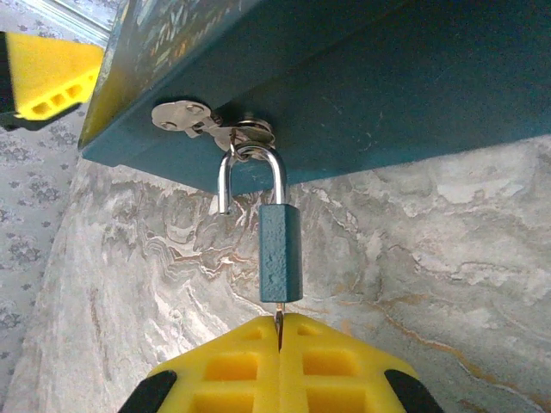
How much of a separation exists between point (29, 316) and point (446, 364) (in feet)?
2.388

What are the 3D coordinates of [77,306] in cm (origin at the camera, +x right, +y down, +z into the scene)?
(-21.3, 10.7, 35.8)

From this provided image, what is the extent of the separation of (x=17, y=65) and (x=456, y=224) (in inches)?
10.19

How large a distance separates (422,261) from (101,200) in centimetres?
39.9

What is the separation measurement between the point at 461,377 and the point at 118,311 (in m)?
0.253

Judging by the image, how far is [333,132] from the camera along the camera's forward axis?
98 millimetres

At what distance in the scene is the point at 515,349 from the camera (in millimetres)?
76

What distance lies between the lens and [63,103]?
22.1 cm

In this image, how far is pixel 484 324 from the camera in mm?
82

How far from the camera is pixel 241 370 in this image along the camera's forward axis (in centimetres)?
7.3

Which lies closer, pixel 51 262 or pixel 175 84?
pixel 175 84

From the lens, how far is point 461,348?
3.32 inches

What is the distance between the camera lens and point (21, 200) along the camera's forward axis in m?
0.605

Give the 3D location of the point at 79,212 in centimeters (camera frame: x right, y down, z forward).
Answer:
(-28.4, 0.8, 48.1)

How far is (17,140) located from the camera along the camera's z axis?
0.610 meters

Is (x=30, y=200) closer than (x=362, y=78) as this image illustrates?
No
